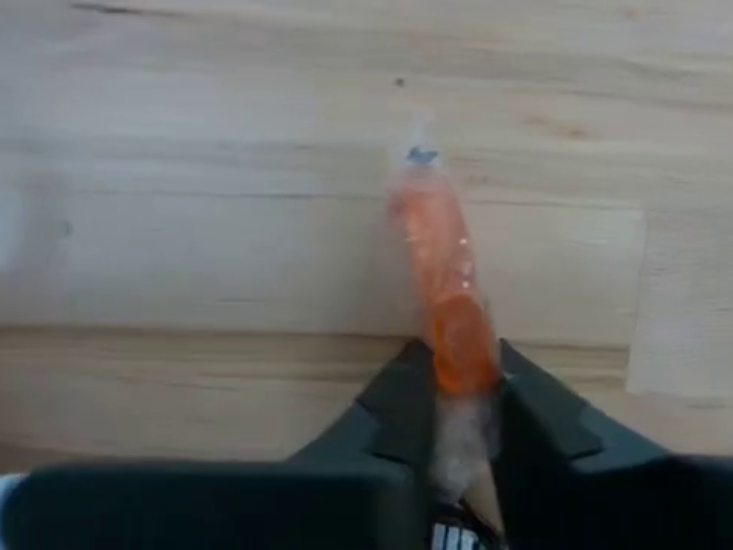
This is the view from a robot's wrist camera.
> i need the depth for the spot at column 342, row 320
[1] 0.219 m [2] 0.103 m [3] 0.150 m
[2]
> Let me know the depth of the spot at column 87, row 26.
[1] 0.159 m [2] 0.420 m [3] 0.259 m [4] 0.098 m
[4]
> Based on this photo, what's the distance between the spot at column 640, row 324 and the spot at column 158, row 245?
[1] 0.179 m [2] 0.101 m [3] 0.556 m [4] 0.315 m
[2]
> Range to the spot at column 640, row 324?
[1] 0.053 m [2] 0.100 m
[2]
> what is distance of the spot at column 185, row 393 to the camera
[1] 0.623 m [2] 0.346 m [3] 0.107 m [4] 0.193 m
[3]
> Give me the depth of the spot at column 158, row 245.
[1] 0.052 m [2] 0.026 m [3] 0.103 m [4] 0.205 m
[3]
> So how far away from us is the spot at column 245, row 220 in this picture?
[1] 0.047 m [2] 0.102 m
[2]
